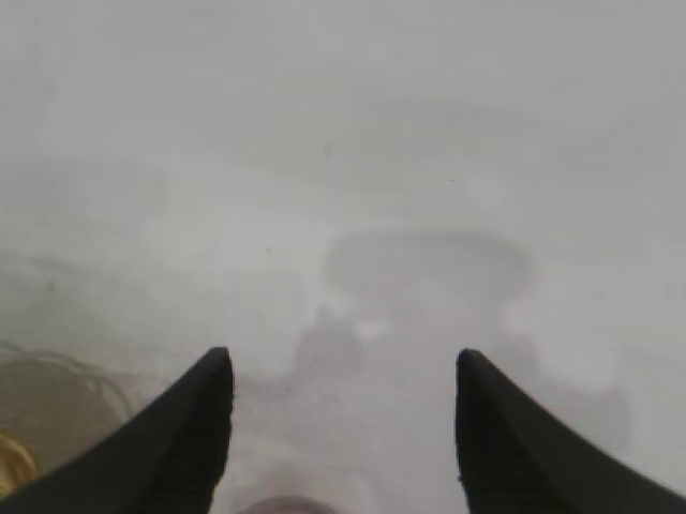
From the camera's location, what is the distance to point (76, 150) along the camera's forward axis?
25.1 cm

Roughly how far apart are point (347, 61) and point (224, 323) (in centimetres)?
12.4

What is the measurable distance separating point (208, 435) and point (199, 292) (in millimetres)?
136

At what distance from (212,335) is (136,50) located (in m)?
0.136

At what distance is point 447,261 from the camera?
219 mm

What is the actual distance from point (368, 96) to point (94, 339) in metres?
0.156

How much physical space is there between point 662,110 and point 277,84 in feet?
0.512

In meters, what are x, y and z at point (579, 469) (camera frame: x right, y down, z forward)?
(0.032, 0.031, 0.077)

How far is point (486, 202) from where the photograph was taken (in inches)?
8.67

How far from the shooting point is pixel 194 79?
0.248 metres

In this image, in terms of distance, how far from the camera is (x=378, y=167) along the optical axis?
0.750 ft

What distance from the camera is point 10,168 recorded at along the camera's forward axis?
255 mm

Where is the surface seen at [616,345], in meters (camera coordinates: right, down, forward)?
(0.100, 0.037, 0.206)

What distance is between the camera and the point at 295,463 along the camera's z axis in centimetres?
21.8

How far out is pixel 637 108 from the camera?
0.216m

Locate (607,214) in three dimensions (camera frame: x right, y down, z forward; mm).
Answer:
(100, -12, 212)

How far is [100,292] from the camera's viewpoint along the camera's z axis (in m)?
0.239

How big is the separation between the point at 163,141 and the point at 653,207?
203mm
